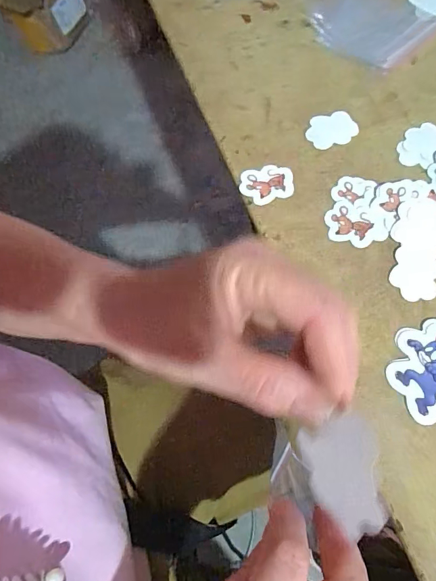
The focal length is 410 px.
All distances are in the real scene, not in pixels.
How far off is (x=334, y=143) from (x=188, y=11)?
0.695 feet

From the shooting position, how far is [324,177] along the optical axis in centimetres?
32.4

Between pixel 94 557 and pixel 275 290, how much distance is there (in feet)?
0.778

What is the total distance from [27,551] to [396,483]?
21.6 centimetres

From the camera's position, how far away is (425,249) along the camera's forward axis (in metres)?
0.280

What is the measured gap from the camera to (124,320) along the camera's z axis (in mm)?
194

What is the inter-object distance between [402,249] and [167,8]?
0.335 m

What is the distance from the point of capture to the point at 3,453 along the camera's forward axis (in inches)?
9.96

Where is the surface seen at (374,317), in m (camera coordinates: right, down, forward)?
(0.111, 0.020, 0.271)

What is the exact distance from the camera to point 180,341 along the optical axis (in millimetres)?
179

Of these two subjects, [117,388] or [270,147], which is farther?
[117,388]

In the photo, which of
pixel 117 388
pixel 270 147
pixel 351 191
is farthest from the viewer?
pixel 117 388

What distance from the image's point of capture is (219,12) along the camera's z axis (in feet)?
1.383

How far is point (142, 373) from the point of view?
1.301ft

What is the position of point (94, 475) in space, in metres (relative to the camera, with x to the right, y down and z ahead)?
(-0.083, 0.133, 0.304)

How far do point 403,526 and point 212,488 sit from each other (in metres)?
0.180

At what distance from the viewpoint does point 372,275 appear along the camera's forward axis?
283mm

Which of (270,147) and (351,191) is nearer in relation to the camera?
(351,191)

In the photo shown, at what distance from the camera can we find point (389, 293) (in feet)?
0.902

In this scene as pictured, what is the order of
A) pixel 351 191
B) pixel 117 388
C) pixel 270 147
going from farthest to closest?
pixel 117 388, pixel 270 147, pixel 351 191

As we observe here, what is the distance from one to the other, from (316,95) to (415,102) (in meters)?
0.083

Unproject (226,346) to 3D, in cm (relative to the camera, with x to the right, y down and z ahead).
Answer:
(0.5, 2.4, 17.1)

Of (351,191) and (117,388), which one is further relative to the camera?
(117,388)
